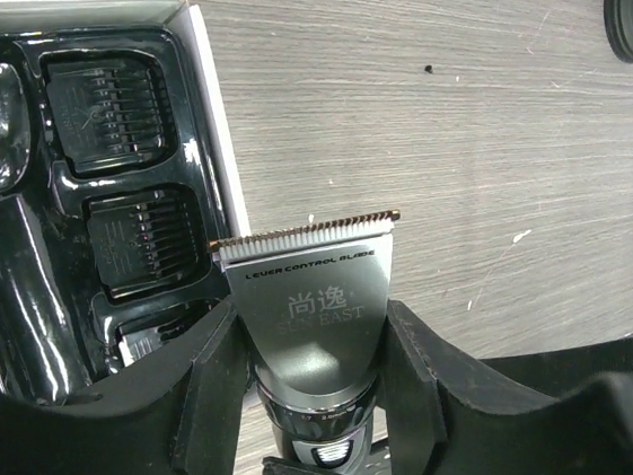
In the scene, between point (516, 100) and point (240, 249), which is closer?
point (240, 249)

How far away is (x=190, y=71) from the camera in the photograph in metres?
0.229

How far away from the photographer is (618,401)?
0.119ft

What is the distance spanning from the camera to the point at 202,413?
0.096 meters

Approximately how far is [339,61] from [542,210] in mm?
266

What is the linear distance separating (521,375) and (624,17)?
47.4 centimetres

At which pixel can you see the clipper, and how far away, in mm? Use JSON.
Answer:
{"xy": [313, 289], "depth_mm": 121}

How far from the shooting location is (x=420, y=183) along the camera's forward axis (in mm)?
387

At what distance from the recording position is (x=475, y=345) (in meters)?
0.447

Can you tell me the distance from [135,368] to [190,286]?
15.7 cm

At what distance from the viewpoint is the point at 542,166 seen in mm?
466

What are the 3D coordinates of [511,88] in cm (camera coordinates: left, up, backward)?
(-17.3, 13.1, -43.1)

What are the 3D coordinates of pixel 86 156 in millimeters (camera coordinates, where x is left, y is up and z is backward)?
(102, 36, -217)

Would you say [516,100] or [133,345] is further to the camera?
[516,100]

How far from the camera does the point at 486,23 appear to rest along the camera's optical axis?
40.5cm

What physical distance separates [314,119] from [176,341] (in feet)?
0.816

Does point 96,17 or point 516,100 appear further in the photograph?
point 516,100

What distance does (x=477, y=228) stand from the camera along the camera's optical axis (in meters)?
0.430
